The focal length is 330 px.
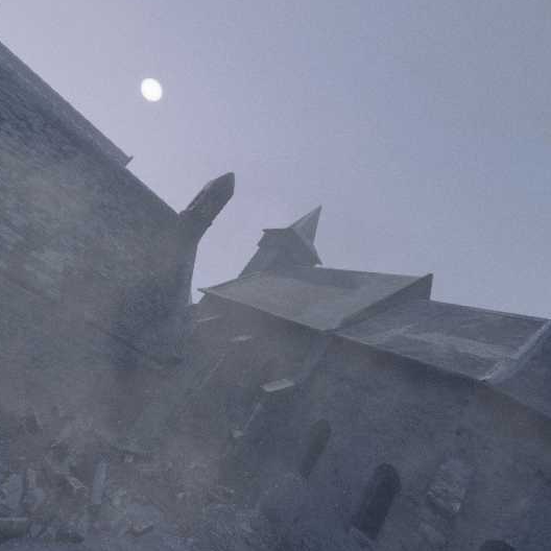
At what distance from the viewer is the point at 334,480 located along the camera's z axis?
10.2 metres

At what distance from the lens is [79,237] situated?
1242 centimetres

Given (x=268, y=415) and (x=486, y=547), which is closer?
(x=486, y=547)

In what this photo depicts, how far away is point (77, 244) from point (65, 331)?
10.5 ft

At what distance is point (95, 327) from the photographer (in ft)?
36.1

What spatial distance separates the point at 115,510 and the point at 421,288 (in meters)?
15.6

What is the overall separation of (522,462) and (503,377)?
7.24 ft

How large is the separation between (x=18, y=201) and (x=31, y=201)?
441 millimetres

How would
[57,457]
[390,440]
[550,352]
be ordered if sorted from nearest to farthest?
[57,457], [390,440], [550,352]

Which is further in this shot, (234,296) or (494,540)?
(234,296)

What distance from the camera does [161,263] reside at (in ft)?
50.1

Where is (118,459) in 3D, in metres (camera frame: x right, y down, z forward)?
(-4.29, 5.07, 9.25)

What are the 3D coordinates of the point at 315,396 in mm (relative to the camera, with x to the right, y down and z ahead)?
(1590, 4721, 12810)

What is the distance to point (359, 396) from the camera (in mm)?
11535

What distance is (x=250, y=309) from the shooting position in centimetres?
1900

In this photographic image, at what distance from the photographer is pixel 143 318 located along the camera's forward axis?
12668 mm

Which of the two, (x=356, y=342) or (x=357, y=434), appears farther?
(x=356, y=342)

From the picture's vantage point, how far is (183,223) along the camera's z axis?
59.3ft

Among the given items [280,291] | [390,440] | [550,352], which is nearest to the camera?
[390,440]

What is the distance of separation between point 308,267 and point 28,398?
18.8 m

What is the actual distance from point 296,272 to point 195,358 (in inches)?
377

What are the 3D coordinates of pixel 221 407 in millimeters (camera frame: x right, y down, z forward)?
(-2469, 6164, 15488)

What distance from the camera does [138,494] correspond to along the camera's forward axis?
8.62m
